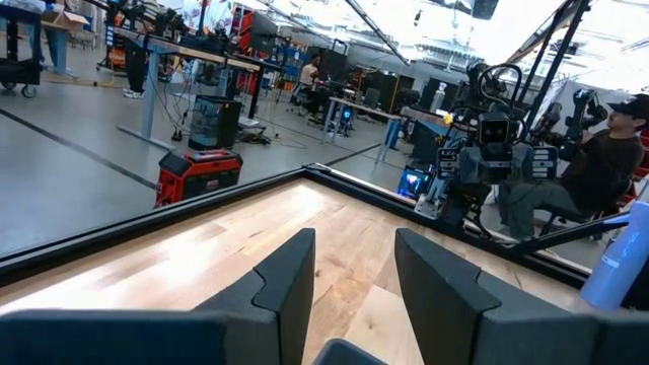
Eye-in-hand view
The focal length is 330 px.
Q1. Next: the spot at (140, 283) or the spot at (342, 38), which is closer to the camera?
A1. the spot at (140, 283)

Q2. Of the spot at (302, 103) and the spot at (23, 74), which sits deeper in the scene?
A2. the spot at (302, 103)

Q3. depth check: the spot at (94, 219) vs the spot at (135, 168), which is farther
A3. the spot at (135, 168)

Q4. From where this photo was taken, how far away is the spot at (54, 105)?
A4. 3.37 metres

